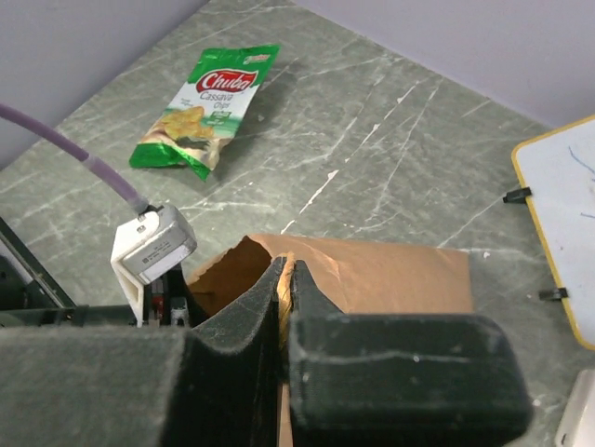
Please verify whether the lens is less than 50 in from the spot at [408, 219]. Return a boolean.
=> true
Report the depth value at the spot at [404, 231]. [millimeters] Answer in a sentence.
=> The spot at [404, 231] appears at a camera distance of 552 mm.
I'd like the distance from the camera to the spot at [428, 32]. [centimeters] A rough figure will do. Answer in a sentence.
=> From where the picture was taken, the spot at [428, 32] is about 62 cm away.
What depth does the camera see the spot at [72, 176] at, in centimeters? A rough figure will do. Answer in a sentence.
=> The distance between the lens and the spot at [72, 176] is 66 cm.
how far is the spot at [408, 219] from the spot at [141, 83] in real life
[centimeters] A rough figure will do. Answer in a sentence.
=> distance from the spot at [141, 83] to the spot at [408, 219] is roughly 58 cm
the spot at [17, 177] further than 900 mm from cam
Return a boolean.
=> false
